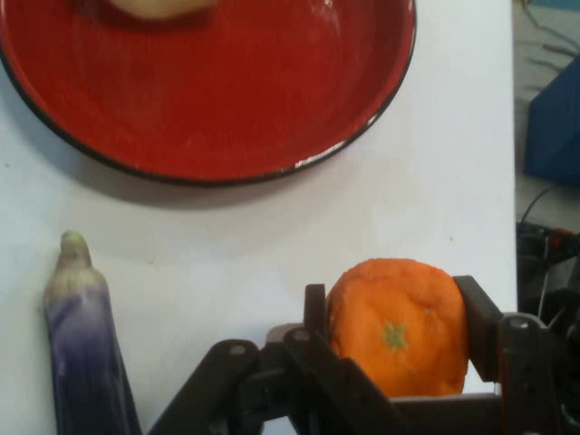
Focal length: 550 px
[INFO] orange in frame: YES
